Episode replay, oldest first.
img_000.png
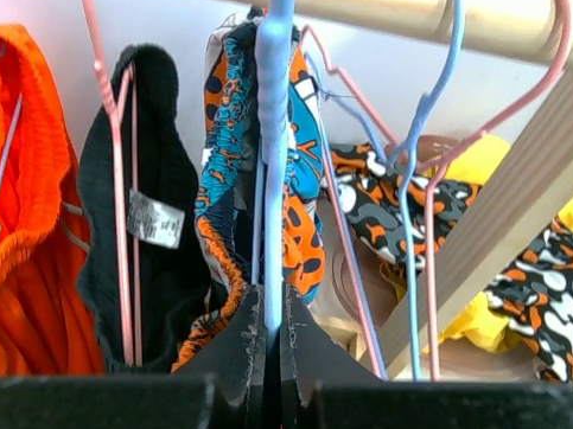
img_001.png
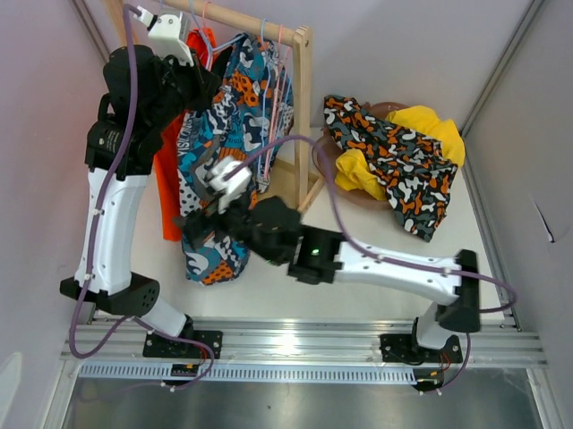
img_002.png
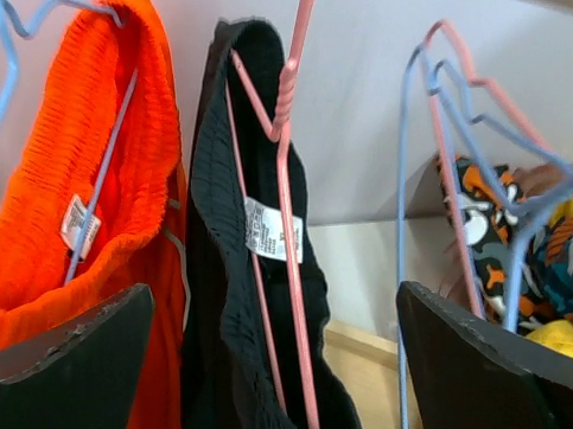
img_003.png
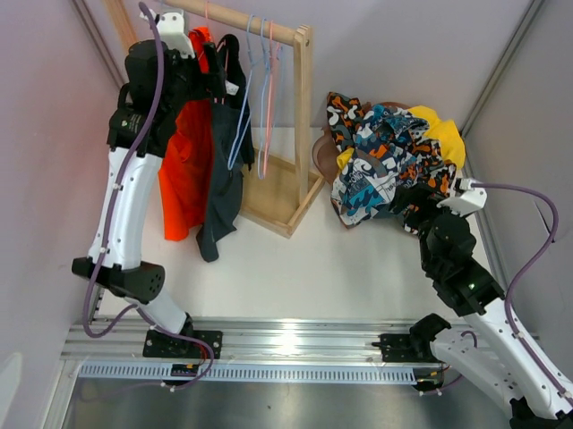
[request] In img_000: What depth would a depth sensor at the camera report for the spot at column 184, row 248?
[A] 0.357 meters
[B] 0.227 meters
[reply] A
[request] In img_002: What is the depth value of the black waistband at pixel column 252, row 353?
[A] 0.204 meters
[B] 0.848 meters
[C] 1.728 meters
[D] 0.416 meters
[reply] A
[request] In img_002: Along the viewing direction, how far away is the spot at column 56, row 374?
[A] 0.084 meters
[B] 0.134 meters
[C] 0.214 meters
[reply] A
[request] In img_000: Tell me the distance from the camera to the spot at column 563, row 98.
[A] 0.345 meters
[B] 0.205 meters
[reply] B
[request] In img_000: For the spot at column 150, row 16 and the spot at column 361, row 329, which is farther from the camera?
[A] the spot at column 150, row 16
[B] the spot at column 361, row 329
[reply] B
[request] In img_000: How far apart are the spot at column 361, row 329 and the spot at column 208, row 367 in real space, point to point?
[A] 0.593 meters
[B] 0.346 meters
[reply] A
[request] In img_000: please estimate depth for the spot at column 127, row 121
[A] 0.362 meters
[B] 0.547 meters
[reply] A
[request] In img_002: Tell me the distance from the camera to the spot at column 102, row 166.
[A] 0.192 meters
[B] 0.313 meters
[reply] B
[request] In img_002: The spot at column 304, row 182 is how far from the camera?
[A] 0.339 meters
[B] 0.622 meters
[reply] A
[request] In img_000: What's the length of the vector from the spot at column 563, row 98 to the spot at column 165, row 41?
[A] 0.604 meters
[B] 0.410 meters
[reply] B
